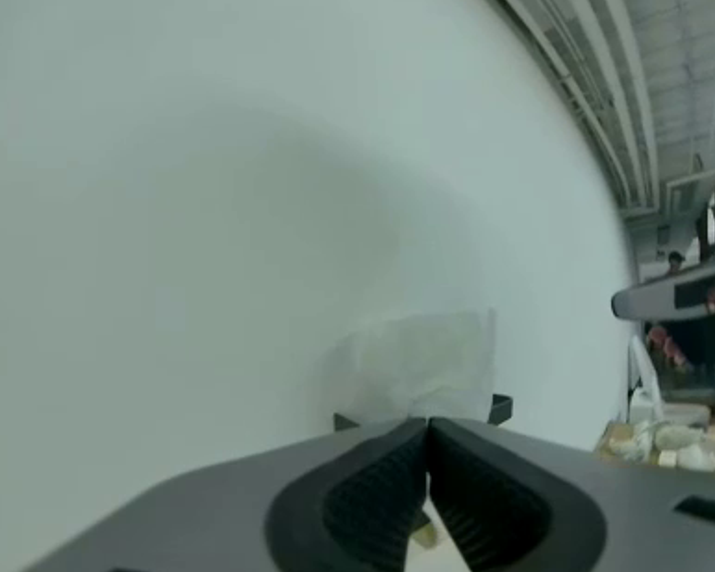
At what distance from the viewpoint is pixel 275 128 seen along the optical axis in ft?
0.79

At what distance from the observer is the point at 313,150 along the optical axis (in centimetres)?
26.2

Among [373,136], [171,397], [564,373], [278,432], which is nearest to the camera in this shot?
[171,397]

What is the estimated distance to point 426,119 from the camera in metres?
0.36

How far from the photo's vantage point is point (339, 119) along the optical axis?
28.2 cm

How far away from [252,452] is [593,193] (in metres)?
1.82

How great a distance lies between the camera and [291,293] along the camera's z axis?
0.24 metres

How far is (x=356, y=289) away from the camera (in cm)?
27.0

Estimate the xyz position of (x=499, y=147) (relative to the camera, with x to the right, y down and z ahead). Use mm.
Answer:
(282, -294, 491)

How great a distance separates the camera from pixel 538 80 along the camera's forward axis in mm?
845

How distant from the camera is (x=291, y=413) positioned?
0.22m

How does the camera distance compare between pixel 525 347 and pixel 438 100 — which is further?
pixel 525 347

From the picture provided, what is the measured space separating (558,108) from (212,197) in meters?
1.53

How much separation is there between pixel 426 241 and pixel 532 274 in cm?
32.6

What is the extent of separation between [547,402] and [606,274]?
3.664ft

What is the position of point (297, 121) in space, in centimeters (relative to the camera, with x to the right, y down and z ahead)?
(-6.4, -15.9, 25.4)

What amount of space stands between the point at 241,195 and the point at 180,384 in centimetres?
14.7

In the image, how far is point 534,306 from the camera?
48.8cm

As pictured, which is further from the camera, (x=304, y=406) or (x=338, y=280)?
(x=338, y=280)

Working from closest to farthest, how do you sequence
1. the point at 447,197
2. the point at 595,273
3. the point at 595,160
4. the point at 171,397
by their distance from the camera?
the point at 171,397, the point at 447,197, the point at 595,273, the point at 595,160

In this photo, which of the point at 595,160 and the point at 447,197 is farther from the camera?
the point at 595,160

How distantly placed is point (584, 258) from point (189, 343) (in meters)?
1.13

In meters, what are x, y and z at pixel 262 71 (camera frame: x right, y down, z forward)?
(-0.103, -0.207, 0.237)
